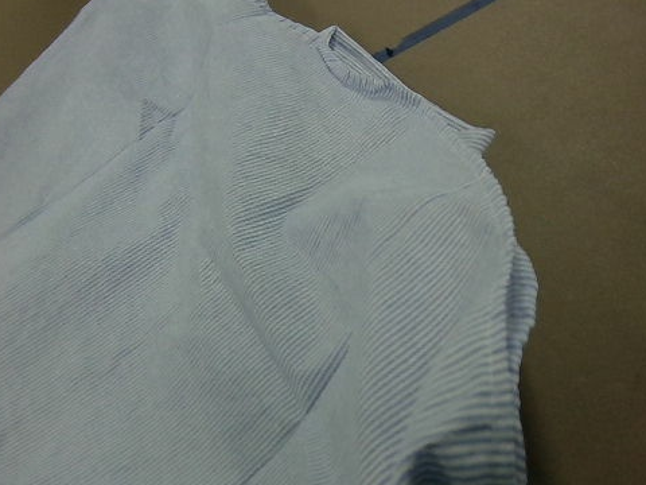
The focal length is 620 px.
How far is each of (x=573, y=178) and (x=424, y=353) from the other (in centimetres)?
17.2

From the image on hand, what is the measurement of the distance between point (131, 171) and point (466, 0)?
24.1cm

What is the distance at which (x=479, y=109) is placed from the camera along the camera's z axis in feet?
1.187

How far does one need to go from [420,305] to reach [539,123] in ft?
0.592

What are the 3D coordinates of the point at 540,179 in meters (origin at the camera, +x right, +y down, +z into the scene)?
(0.115, -0.033, 0.326)

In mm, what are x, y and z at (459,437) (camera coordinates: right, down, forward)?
(36, 51, 160)

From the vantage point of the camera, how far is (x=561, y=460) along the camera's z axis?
0.264 meters

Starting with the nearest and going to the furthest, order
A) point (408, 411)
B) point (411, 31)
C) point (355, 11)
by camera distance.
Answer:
point (408, 411), point (411, 31), point (355, 11)

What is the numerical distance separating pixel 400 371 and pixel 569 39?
25.6 cm

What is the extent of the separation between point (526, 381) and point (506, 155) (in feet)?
0.416

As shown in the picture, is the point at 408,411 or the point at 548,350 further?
the point at 548,350

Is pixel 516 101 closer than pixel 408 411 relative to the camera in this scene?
No

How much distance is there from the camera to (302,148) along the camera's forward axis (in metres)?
0.342

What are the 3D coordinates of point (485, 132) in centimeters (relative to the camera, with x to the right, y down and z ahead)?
(9.2, -6.2, 35.1)

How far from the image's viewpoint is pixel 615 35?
0.346 m

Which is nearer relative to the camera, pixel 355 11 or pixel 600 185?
pixel 600 185

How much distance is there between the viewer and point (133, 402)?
321mm

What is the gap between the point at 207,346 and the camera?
1.024 ft

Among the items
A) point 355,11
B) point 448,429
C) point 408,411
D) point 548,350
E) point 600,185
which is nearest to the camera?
point 448,429

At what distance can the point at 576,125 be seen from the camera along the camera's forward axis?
13.05 inches

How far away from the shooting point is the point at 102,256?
14.82 inches

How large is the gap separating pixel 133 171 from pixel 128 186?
0.010 metres

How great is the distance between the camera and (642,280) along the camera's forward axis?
0.925 ft
